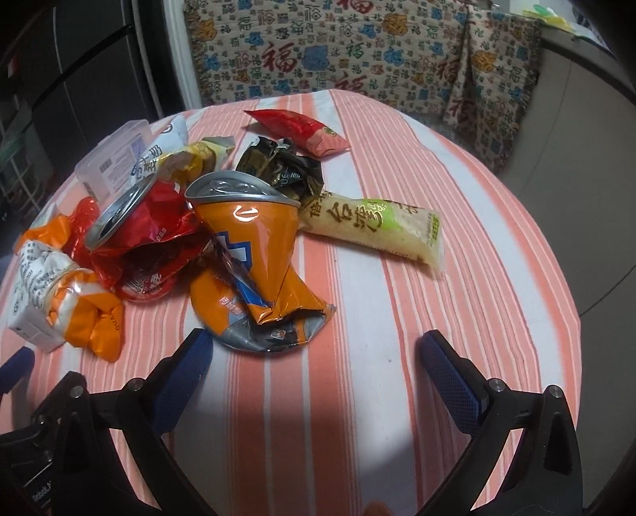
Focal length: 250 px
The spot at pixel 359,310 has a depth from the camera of 4.7 in.
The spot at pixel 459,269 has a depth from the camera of 5.1 in.
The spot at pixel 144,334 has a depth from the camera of 4.3 in.
